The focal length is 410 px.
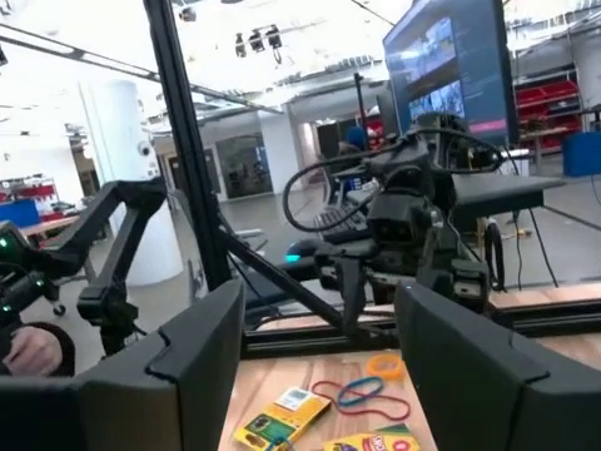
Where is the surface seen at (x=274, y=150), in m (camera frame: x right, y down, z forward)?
(-0.340, -0.969, 5.294)

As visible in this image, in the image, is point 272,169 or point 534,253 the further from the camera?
point 272,169

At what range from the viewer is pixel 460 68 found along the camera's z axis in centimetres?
97.1

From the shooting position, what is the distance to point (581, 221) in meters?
3.941

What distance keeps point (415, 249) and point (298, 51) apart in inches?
204.78

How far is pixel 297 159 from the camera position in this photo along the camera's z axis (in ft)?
17.558

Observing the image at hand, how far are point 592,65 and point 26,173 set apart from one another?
7.214 meters

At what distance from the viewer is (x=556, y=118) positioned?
552.7 cm

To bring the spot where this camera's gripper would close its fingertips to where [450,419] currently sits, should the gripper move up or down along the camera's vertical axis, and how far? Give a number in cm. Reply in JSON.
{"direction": "down", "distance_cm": 1.8}

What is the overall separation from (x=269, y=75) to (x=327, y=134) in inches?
41.22

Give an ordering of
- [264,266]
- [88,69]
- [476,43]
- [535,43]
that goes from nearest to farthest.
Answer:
[264,266] < [476,43] < [88,69] < [535,43]

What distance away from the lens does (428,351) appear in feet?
0.286

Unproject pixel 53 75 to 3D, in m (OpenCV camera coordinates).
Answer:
(-2.814, -1.702, 4.462)

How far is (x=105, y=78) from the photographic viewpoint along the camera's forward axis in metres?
3.976

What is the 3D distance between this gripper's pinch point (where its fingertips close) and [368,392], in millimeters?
496

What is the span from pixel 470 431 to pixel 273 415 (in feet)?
1.622

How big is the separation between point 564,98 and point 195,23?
479.5 centimetres

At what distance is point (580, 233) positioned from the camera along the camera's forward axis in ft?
11.944

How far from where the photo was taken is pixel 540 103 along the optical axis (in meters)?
5.478

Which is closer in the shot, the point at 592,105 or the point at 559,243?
the point at 559,243

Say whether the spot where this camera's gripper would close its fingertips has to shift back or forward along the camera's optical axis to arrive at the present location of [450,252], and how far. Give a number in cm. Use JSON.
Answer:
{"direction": "forward", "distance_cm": 48.8}

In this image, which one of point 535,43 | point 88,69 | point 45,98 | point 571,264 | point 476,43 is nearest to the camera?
point 476,43

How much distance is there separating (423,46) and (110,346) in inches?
41.77

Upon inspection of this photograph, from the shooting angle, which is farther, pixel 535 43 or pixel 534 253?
pixel 535 43

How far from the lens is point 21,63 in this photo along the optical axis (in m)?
4.368

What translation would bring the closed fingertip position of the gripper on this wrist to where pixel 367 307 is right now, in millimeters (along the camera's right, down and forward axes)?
(127, 144, 706)

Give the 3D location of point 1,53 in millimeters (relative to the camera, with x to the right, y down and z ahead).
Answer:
(-3170, -1828, 4130)
